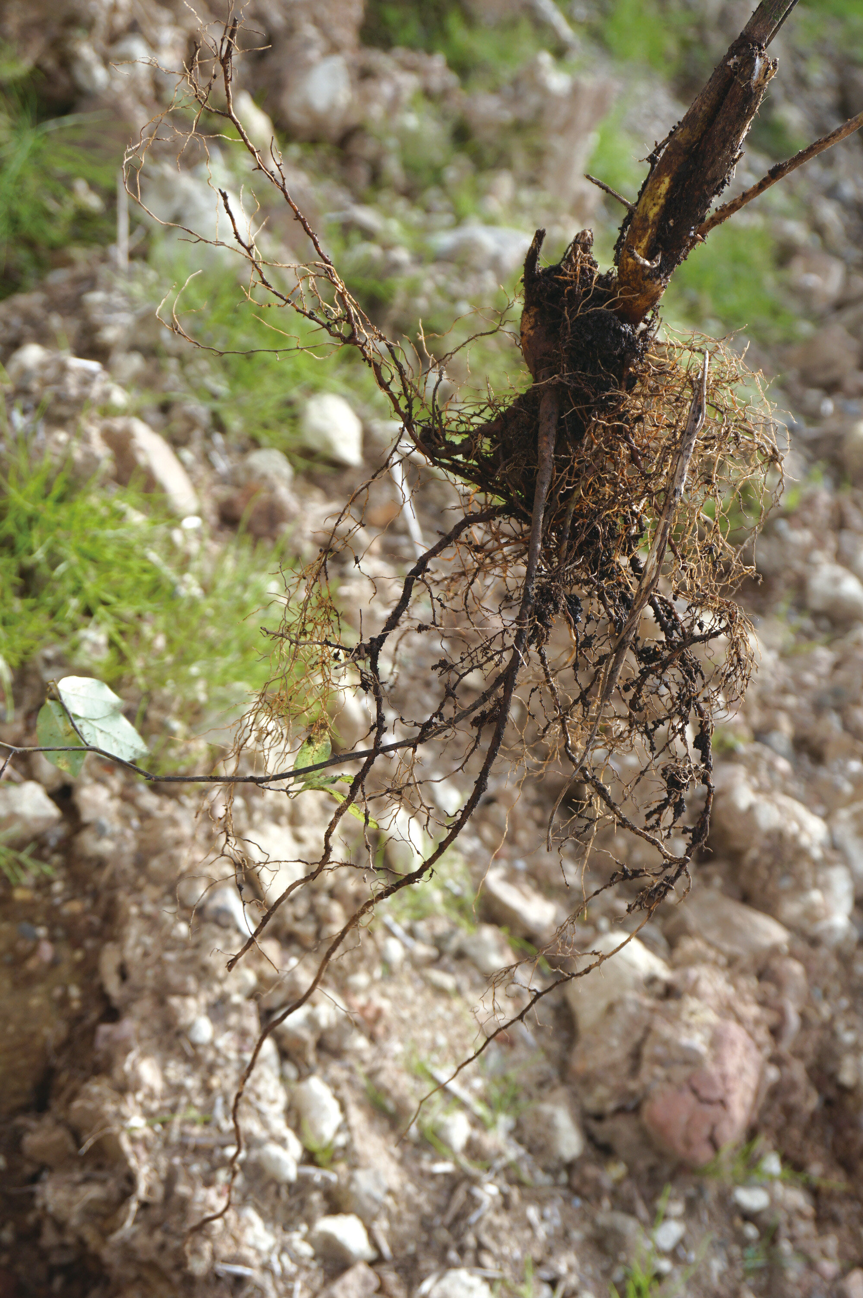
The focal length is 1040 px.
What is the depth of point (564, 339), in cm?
41.4
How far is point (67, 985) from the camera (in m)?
0.555
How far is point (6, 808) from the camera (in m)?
0.572
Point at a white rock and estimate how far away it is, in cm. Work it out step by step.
Pixel: (727, 924)
Edge pixels: (675, 910), (788, 941)
Size in pixels = sqrt((788 - 675)^2 + (941 - 910)^2) = 117 px
Actual size ≈ 8.0 cm
Distance from the camera = focal length * actual size / size in pixels = 1040 * 8.0 / 117 = 71.1 cm
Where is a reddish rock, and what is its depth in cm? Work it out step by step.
Pixel: (707, 1100)
Edge pixels: (669, 1153), (751, 1040)
Size in pixels = sqrt((751 - 669)^2 + (1153 - 1040)^2) = 140 px
Actual size ≈ 8.3 cm
Distance from the camera = focal length * actual size / size in pixels = 1040 * 8.3 / 140 = 61.7 cm
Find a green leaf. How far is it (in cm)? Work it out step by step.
Pixel: (100, 716)
Edge pixels: (64, 676), (135, 757)
Size in pixels = sqrt((135 - 64)^2 + (757 - 676)^2) = 108 px
Actual size ≈ 4.3 cm
Distance from the camera = focal length * actual size / size in pixels = 1040 * 4.3 / 108 = 41.4 cm
